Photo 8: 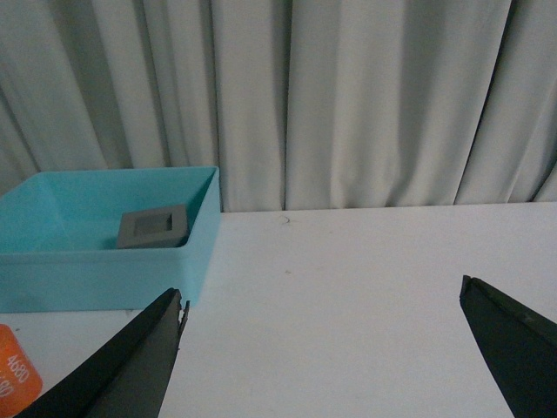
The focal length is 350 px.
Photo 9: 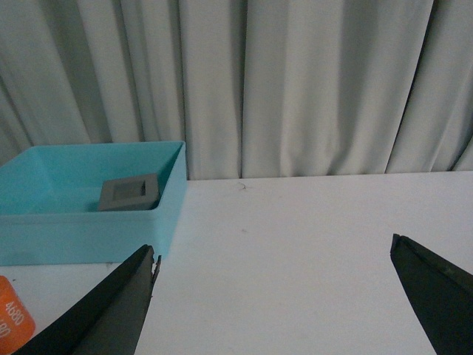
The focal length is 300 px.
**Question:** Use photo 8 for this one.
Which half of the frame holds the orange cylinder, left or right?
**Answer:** left

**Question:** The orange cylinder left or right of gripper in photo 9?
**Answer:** left

